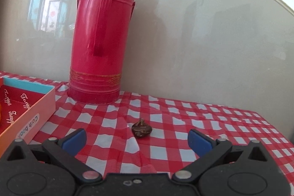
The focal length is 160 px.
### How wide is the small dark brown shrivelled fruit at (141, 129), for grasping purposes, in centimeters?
Looks like 3 centimeters.

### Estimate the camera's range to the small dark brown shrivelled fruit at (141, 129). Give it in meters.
Estimated at 0.29 meters.

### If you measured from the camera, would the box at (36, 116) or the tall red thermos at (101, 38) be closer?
Closer: the box

